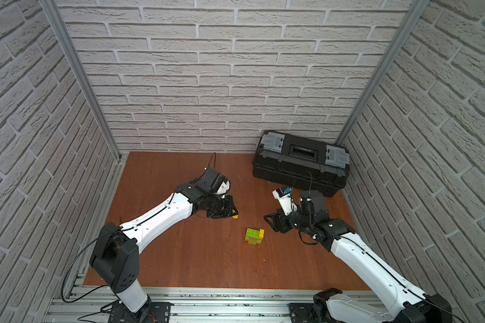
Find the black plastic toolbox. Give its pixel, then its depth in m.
(278, 156), 0.998 m
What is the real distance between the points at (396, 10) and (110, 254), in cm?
113.8
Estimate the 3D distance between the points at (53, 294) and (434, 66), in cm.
144.7
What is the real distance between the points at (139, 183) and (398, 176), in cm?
109.1
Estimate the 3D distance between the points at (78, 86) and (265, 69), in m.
0.765
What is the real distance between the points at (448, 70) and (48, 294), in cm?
141.9
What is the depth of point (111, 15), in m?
0.761
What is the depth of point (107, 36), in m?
0.811
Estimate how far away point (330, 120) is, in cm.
109.0
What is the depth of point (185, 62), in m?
0.878
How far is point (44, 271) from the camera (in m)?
0.735
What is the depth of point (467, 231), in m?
0.589
